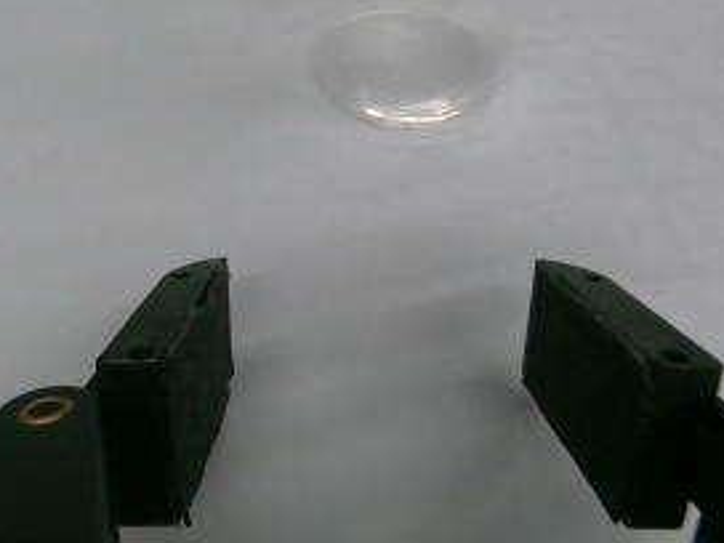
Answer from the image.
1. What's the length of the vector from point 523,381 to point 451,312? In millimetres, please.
20 millimetres
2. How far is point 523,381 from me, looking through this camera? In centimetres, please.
11.2 centimetres
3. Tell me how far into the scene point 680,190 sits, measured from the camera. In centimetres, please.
14.3 centimetres
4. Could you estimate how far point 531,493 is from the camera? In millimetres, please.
105 millimetres
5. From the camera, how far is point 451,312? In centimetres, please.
12.1 centimetres
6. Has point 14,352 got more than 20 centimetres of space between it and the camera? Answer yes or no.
no
